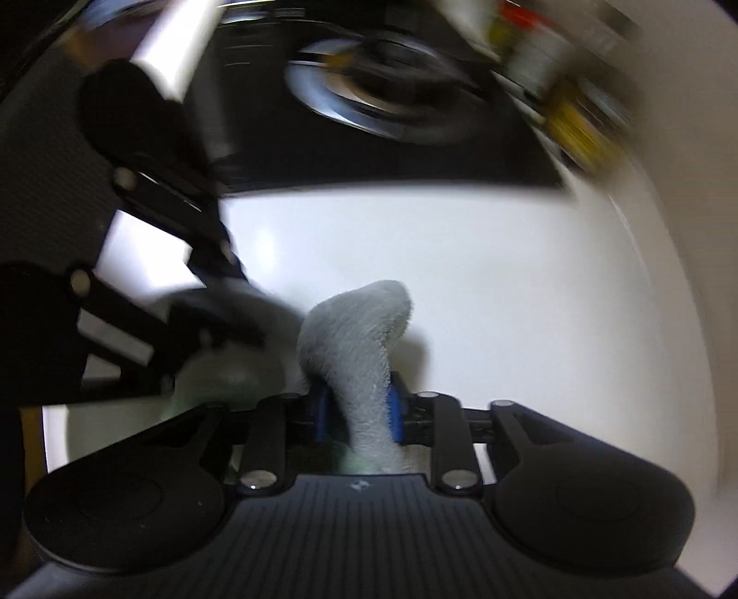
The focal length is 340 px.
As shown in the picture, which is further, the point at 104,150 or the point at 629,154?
the point at 629,154

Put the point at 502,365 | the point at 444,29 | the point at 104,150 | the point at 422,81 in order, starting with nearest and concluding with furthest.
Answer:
the point at 104,150 < the point at 502,365 < the point at 422,81 < the point at 444,29

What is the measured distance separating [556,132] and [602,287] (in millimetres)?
199

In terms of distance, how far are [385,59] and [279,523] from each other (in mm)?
367

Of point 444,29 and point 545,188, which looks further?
point 444,29

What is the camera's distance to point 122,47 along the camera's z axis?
1.038 feet

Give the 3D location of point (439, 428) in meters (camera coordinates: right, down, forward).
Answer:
(0.020, 0.032, 0.078)

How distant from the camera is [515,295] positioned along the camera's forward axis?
254mm

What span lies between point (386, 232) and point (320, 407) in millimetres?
179

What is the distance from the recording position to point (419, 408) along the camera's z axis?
97 mm

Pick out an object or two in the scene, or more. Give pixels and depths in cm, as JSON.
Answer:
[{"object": "cloth", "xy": [360, 332], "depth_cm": 12.5}]

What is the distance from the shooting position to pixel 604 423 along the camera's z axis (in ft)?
0.74

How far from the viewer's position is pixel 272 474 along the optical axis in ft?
0.19

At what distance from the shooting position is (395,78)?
0.910 ft

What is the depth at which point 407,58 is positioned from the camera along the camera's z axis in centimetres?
29.1

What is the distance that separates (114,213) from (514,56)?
52.2 cm

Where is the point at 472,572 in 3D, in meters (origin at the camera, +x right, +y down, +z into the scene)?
(0.015, 0.036, 0.032)

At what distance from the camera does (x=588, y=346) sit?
0.816 feet
